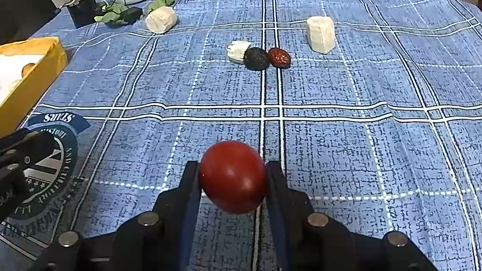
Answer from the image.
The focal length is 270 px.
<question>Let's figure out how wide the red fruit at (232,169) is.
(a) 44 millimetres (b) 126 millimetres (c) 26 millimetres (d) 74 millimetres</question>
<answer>c</answer>
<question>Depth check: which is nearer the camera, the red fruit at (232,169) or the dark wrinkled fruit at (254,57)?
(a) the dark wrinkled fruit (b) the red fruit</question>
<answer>b</answer>
